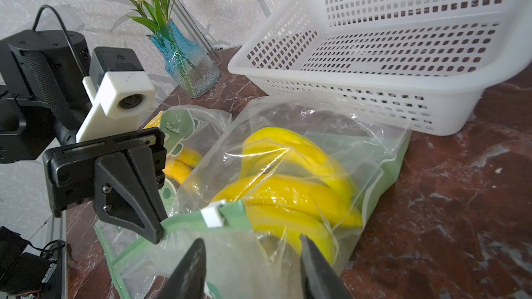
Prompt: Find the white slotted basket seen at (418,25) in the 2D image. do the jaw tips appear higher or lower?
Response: The jaw tips are lower in the 2D image.

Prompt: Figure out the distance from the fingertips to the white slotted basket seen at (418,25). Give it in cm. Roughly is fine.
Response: roughly 41 cm

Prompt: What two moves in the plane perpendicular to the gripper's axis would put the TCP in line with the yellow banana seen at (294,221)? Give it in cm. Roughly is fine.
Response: It's 4 cm to the right and 7 cm down.

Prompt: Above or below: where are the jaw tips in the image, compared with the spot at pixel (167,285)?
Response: The jaw tips appear above the spot at pixel (167,285) in the image.

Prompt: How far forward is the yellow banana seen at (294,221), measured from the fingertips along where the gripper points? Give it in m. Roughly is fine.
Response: 0.07 m from the fingertips.

